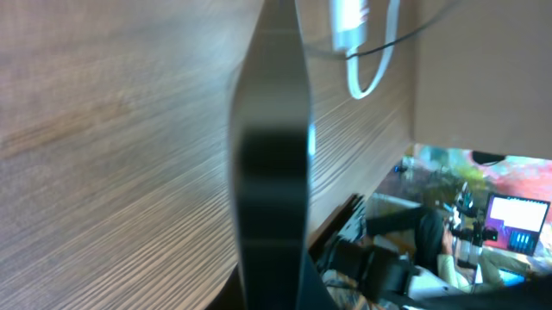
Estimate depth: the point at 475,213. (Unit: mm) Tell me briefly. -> Somewhere near 1993 millimeters.
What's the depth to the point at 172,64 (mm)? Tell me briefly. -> Estimated at 257 millimeters.
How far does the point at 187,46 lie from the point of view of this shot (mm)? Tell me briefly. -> 265 millimeters from the camera.
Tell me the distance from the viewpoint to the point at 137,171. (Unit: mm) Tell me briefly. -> Around 252 millimeters.
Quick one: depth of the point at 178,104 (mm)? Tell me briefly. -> 269 millimeters or so.
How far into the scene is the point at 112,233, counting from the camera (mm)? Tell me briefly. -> Close to 245 millimeters.
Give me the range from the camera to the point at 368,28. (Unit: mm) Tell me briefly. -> I'd say 523 millimeters.
